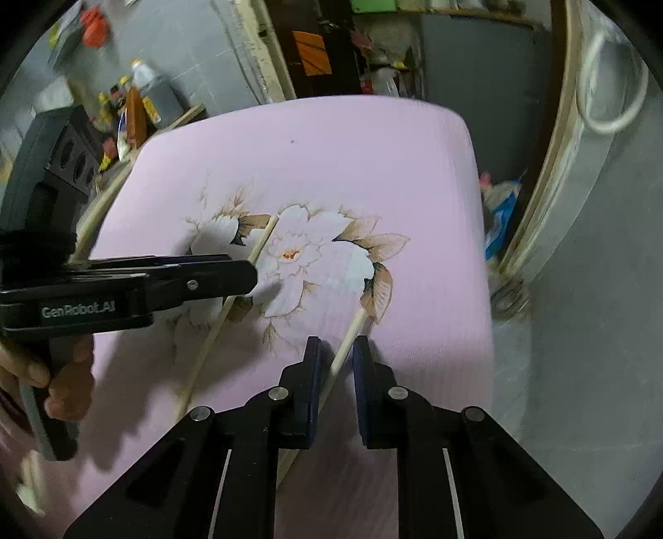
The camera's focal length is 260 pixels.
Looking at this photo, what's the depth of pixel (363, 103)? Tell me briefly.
About 232mm from the camera.
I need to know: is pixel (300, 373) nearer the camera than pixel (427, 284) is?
yep
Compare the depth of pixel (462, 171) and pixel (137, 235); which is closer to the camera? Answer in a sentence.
Pixel (462, 171) is nearer the lens.
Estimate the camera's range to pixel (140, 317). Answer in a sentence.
It's roughly 76mm from the lens.
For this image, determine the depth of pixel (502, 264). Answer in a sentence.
Pixel (502, 264) sits about 813mm away.
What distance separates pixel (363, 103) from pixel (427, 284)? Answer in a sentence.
The distance is about 224mm.
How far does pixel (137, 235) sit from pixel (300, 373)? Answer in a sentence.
That's roughly 275mm.
